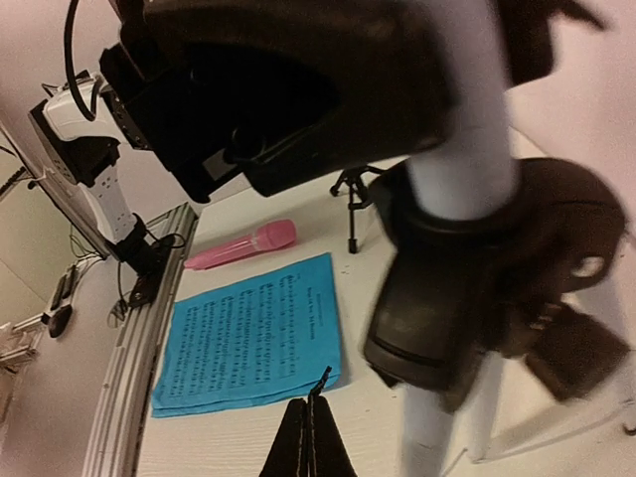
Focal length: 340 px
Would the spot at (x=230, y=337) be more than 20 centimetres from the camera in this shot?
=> yes
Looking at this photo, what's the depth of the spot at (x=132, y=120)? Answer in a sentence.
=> It's roughly 9.0 centimetres from the lens.
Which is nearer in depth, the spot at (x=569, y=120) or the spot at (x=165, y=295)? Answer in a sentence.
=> The spot at (x=569, y=120) is closer.
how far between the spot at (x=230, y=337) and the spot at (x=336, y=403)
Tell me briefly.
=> Just about 20.3 centimetres.
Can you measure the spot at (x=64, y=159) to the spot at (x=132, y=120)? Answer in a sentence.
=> The distance is about 36.2 centimetres.
